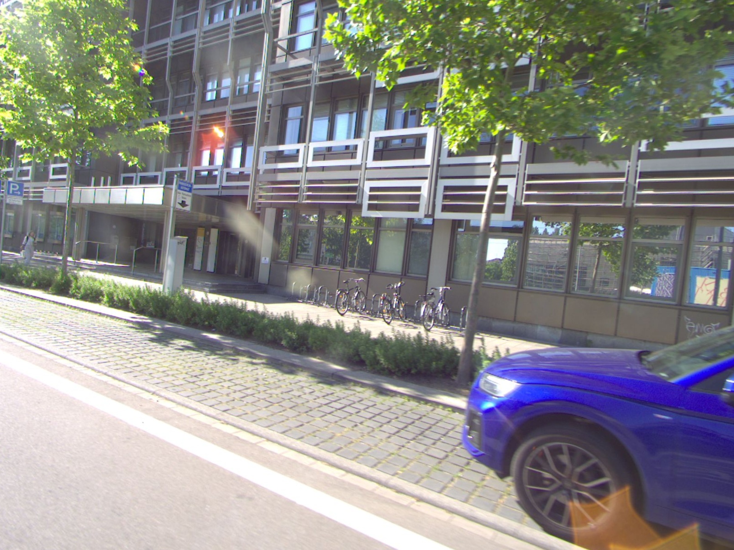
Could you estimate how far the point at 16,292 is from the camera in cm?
1138

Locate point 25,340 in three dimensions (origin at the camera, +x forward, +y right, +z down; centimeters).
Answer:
(668, -517, 96)

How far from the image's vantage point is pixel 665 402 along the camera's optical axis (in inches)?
111

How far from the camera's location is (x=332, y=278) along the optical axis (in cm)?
1644

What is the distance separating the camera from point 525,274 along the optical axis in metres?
13.0

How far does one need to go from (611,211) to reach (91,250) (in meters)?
26.6

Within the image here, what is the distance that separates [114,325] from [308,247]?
30.9 ft

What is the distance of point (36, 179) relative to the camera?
29.9 metres

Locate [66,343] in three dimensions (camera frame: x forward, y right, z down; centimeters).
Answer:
(681, -463, 102)

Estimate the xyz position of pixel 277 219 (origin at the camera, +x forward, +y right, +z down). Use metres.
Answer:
(18.10, -3.61, -2.13)

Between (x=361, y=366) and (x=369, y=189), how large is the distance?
330 inches

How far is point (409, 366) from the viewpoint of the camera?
6653 mm

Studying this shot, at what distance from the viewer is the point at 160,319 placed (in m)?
9.51

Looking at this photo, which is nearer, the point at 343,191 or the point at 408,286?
the point at 408,286

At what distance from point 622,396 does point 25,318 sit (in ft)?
32.2

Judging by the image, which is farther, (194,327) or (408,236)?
(408,236)

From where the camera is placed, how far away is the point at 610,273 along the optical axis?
39.2 feet

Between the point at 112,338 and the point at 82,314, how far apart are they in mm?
2796

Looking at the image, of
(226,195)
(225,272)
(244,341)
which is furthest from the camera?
(225,272)

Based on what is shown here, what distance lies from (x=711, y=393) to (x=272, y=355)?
5.72 metres

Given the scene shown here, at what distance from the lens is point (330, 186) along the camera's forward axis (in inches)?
600

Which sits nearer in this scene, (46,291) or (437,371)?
(437,371)

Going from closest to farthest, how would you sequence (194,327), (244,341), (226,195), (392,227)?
(244,341) < (194,327) < (392,227) < (226,195)
